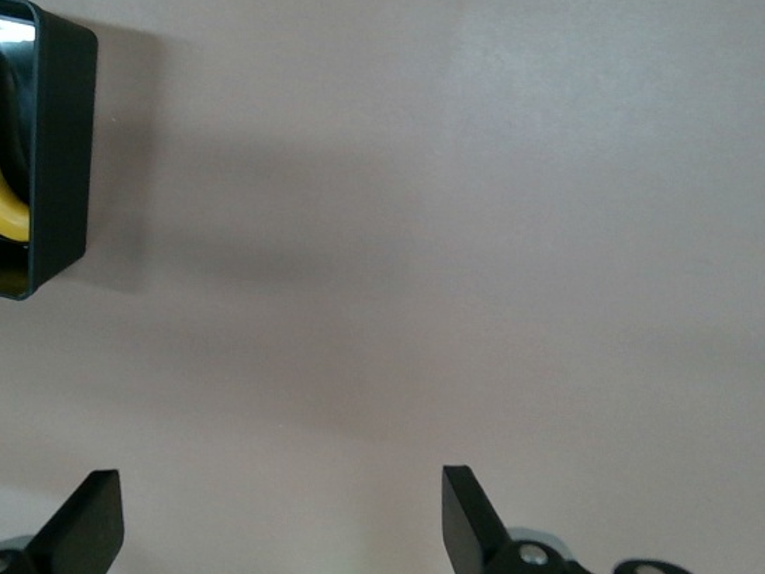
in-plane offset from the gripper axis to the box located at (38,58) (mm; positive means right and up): -198, 197
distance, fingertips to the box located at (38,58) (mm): 388
